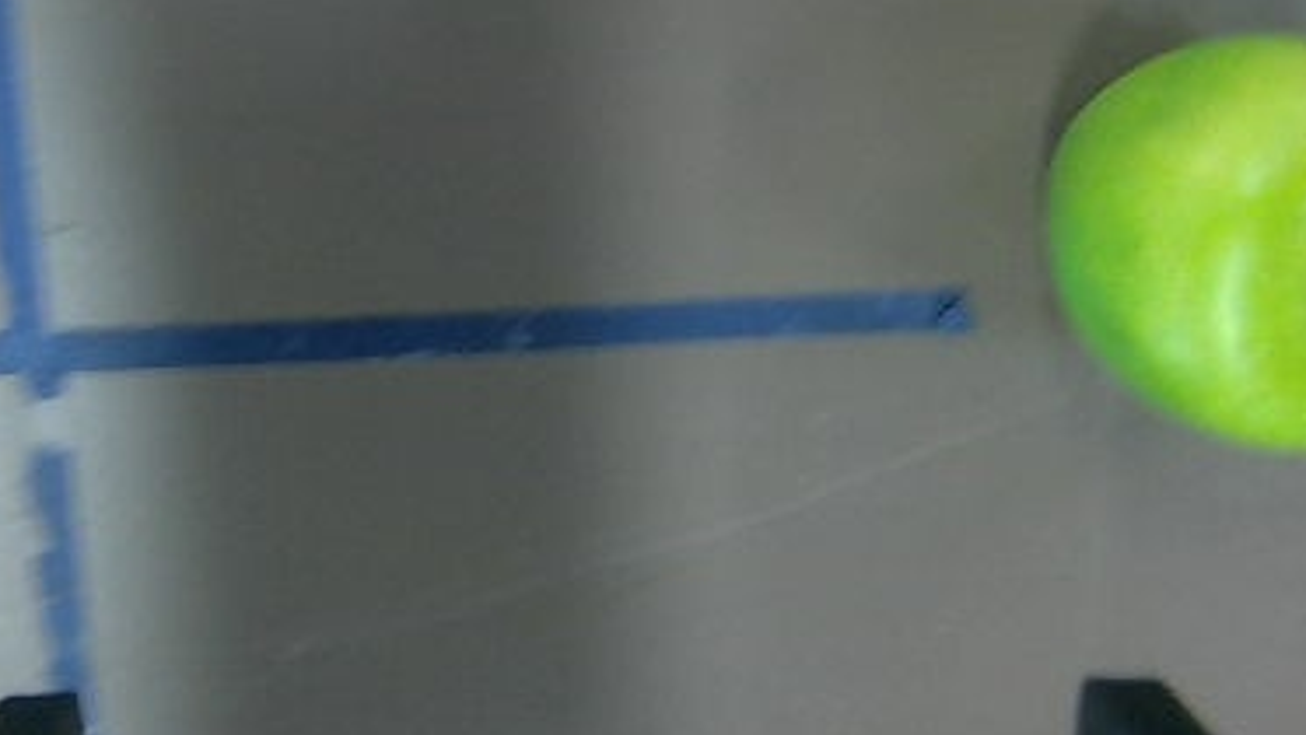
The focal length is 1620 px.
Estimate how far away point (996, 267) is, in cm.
36.1
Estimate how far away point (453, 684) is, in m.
0.37
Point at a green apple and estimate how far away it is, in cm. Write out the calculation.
Position in the image: (1279, 211)
Edges: (1283, 36), (1283, 449)
Size in pixels = 449 - 36 = 413 px
Actual size ≈ 8.0 cm
Depth = focal length × actual size / size in pixels = 1620 × 8.0 / 413 = 31.4 cm
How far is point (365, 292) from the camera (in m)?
0.35
